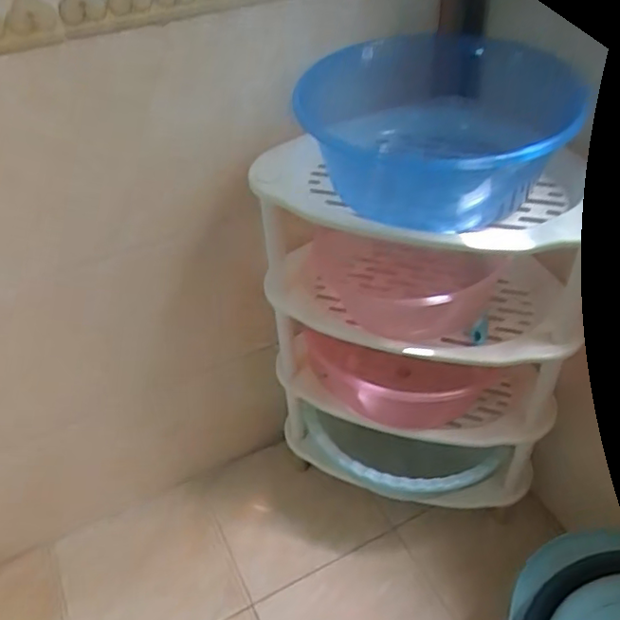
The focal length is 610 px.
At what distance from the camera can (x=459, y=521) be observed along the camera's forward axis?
118.3cm

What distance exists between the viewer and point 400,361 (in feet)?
3.55

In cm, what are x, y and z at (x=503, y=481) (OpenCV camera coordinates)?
(34.2, 30.2, 107.3)

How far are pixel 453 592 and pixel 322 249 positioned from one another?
66.4 centimetres

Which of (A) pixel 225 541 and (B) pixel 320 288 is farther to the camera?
(A) pixel 225 541

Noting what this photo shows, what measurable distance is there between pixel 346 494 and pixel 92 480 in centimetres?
49.1

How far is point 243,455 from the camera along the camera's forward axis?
128.1cm

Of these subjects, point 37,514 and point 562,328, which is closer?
point 562,328

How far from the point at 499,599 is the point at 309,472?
0.42 m

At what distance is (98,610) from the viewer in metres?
1.10

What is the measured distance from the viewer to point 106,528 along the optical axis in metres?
1.19

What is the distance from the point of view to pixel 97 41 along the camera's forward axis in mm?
688

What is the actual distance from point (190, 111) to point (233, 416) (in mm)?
629

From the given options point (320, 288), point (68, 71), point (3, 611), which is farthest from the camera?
point (3, 611)

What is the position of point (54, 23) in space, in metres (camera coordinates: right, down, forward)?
(-0.282, -0.317, 0.671)

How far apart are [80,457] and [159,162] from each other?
56.7 cm

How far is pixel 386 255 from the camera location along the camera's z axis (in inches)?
39.83

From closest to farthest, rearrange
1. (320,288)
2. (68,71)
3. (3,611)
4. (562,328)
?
(68,71), (562,328), (320,288), (3,611)

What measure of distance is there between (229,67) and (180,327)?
1.501 ft

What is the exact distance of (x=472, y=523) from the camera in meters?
1.18

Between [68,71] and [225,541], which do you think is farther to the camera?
[225,541]

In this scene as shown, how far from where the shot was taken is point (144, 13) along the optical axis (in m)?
0.73

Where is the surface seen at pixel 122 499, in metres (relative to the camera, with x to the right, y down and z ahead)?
(-0.356, 0.359, 1.154)
